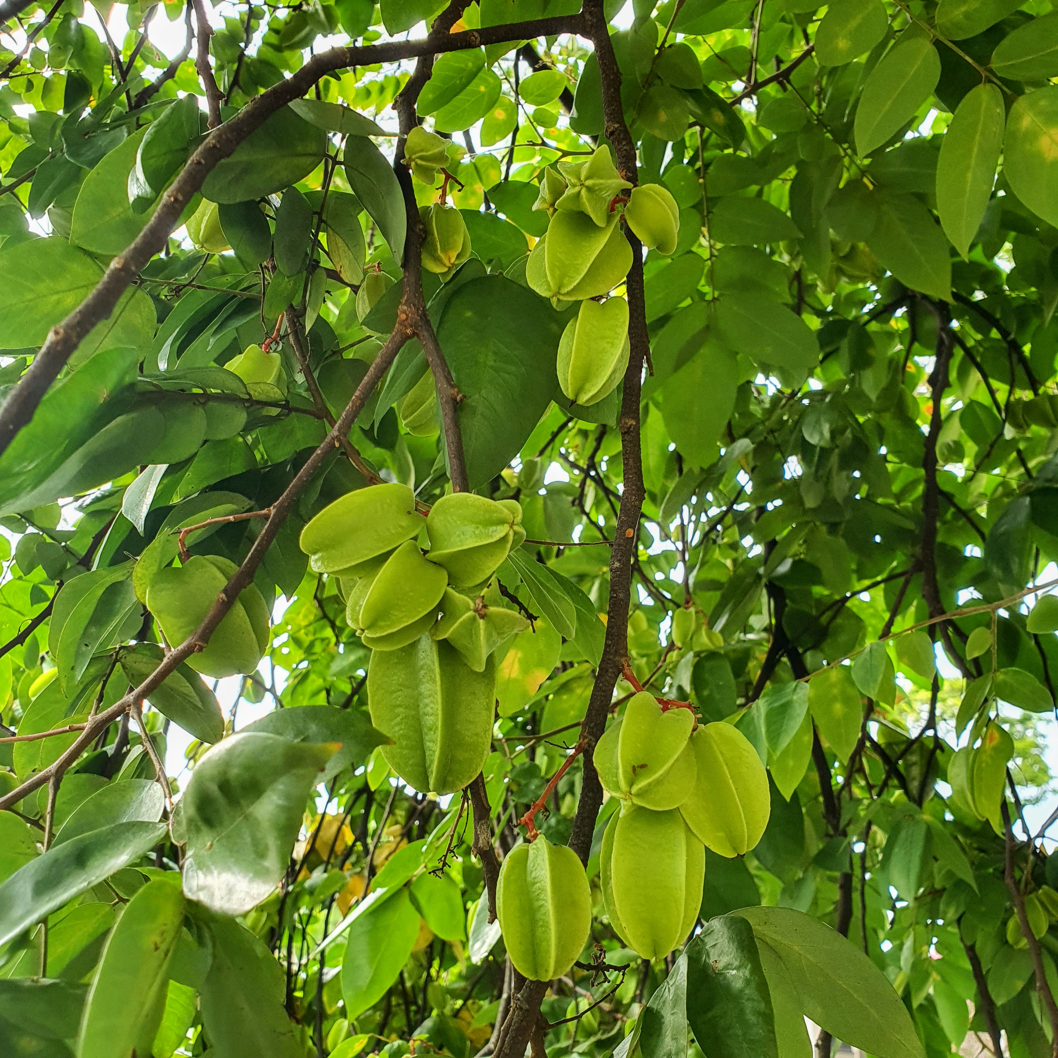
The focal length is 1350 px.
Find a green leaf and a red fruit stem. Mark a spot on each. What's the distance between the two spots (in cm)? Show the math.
Green leaf: pixel (498, 368), depth ≈ 83.4 cm
Red fruit stem: pixel (548, 792), depth ≈ 71.5 cm
Gap in the image plane ≈ 24.1 cm
Depth gap = 83.4 − 71.5 = 11.9 cm
Distance = √(gap in the image plane² + depth gap²) = √(24.1² + 11.9²) = 26.9 cm
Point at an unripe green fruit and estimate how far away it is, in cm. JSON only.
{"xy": [432, 713], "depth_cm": 68.0}
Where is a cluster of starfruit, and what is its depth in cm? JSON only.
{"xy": [423, 619], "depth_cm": 69.3}
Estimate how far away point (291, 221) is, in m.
0.878
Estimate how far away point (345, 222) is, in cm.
95.0
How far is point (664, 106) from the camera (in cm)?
107.2
